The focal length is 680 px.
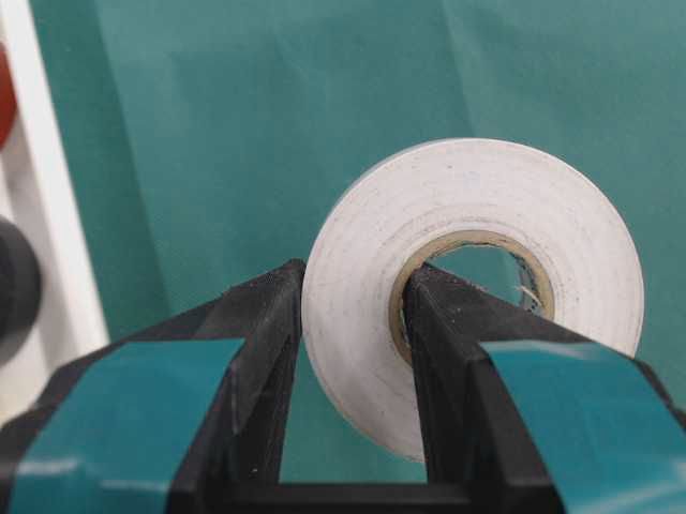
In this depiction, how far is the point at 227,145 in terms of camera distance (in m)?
0.27

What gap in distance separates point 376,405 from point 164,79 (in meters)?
0.18

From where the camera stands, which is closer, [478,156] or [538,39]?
[478,156]

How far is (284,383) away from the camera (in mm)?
140

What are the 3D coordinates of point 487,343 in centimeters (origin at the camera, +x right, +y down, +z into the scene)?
(2.2, 1.3, 9.8)

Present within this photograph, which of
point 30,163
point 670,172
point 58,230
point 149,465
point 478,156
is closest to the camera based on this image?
point 149,465

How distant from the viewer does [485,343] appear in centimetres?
9.9

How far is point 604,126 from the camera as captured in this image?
0.26 metres

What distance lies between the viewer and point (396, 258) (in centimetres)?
14.7

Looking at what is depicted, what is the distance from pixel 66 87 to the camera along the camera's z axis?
0.28m

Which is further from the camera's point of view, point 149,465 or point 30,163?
point 30,163

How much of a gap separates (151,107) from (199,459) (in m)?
0.22

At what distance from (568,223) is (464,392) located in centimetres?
6.4

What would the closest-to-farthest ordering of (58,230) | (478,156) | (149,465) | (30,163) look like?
(149,465) < (478,156) < (58,230) < (30,163)

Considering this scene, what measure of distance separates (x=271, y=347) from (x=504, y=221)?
5.7 cm

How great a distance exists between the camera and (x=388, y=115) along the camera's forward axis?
0.869ft

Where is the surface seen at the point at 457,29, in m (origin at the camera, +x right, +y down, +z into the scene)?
(0.049, -0.087, 0.266)

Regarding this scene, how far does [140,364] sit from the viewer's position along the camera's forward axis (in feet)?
0.30

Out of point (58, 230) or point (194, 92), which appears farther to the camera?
point (194, 92)

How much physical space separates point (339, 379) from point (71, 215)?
0.13 meters

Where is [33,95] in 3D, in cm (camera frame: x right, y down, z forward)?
(-10.2, -5.4, 23.3)

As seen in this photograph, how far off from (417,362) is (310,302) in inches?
1.09

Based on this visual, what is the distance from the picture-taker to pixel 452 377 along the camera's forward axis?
100 millimetres
